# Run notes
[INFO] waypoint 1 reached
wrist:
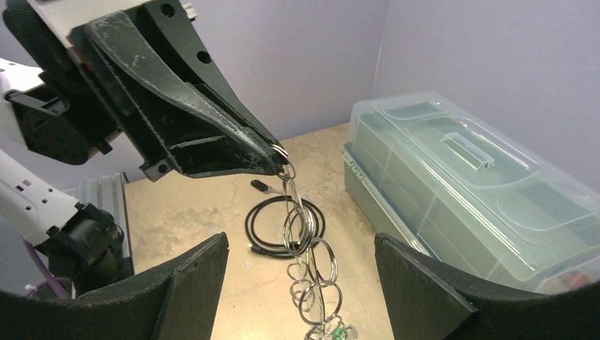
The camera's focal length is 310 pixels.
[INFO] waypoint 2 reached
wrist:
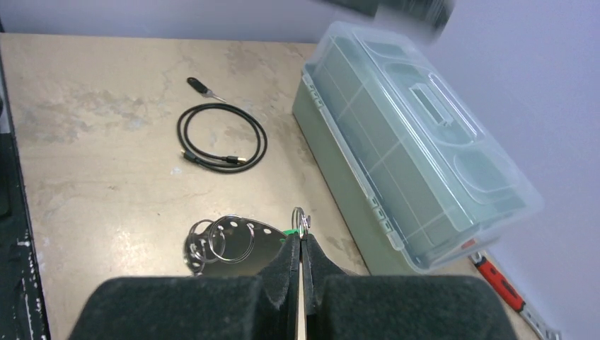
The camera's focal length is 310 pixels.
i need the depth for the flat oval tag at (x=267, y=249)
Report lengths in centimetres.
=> 45.5
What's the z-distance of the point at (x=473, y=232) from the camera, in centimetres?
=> 35.5
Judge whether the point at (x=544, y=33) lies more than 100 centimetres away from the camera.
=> No
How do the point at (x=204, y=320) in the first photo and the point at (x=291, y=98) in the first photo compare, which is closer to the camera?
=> point at (x=204, y=320) in the first photo
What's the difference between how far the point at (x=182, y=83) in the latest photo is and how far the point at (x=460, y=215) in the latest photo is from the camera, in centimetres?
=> 23.8
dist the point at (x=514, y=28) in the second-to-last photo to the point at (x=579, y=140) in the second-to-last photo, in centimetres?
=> 23.3
